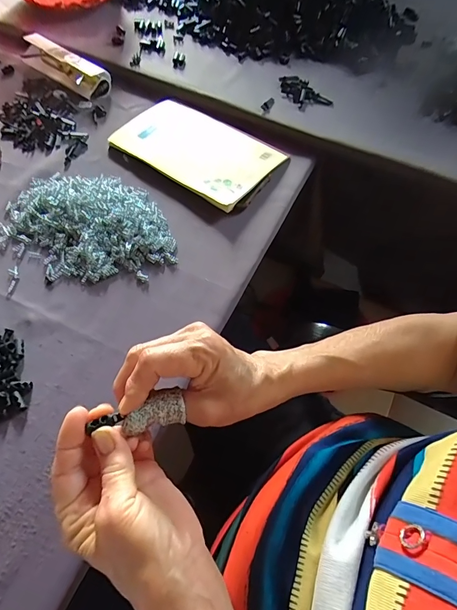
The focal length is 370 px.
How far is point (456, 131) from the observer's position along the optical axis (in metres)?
0.547

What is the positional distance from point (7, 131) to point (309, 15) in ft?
1.728

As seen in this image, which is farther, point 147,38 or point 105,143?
point 147,38

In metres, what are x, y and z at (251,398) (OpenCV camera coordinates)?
(0.016, 0.067, 0.260)

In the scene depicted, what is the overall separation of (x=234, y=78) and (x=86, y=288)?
16.50 inches

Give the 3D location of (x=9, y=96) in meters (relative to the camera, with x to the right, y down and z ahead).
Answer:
(-0.333, -0.315, 0.559)

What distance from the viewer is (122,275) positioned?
40.6 cm

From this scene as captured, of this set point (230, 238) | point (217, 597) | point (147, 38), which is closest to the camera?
point (217, 597)

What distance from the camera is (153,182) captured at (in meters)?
0.479

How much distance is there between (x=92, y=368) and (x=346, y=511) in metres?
0.250

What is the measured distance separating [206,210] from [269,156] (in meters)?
0.126

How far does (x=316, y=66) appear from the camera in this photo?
24.43 inches

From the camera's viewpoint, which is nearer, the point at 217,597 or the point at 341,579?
the point at 217,597

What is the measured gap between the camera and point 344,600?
0.228 metres

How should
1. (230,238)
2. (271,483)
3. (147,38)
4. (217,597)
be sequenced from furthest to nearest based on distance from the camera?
(147,38) → (230,238) → (271,483) → (217,597)

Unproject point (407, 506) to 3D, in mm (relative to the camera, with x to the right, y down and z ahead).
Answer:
(109, 123, 223)

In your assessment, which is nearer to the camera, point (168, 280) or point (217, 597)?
point (217, 597)

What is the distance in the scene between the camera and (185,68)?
23.31 inches

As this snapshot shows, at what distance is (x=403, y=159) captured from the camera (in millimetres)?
511

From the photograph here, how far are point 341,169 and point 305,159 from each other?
0.062m

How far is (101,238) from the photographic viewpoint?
1.352 feet

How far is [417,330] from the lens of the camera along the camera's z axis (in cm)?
33.9

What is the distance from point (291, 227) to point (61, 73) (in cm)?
46.0
